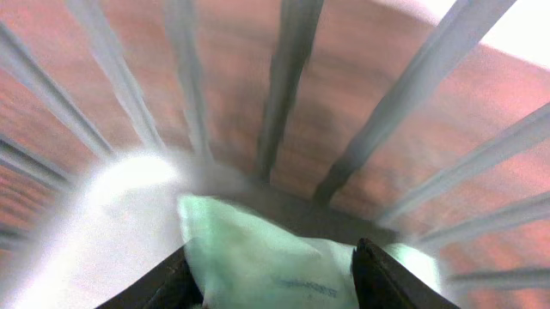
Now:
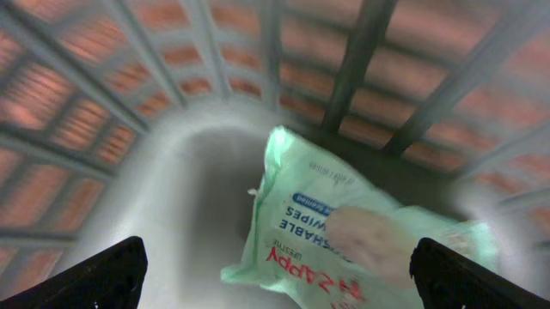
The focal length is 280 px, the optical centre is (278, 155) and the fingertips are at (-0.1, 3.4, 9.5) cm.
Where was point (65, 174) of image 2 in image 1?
out of view
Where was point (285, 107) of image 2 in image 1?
[215, 157]
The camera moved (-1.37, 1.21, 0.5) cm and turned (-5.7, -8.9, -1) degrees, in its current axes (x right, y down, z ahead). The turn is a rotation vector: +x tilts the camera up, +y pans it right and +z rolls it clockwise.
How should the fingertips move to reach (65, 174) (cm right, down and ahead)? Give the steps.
Same point in image 1: out of view, so can't triangulate
Depth: about 12.0 cm
Right of the camera = (x - centre x) * depth / focal length = (65 - 278) * 12.0 / 280 = -9.1 cm
Down from the camera = (y - centre y) * depth / focal length = (174 - 155) * 12.0 / 280 = 0.8 cm
Offset = (right, down, depth) - fingertips = (-9.1, 0.8, 12.0) - (-0.1, 3.4, 9.5) = (-9.0, -2.6, 2.5) cm
Between the fingers? no
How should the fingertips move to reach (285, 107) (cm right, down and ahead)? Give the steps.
Same point in image 1: (215, 157)
Lens distortion: small
Without the rotation = (215, 157) rotated by (5.7, 8.9, 1) degrees = (260, 129)
Disparity in x = 260 - 285 = -25 px
Pixels from centre = 260 - 278 = -18 px
Depth = (focal length * move right - pixels from centre * move ahead) / disparity = (280 * (-1.37) - (-18) * 0.5) / (-25) = (-383.6 - (-9)) / (-25) = -374.6 / (-25) = 15.0 cm
Right of the camera = (x - centre x) * depth / focal length = (285 - 278) * 15.0 / 280 = 0.4 cm
Down from the camera = (y - centre y) * depth / focal length = (107 - 155) * 15.0 / 280 = -2.6 cm
Offset = (right, down, depth) - fingertips = (0.4, -2.6, 15.0) - (-0.1, 3.4, 9.5) = (0.5, -6.0, 5.5) cm
Between the fingers? no
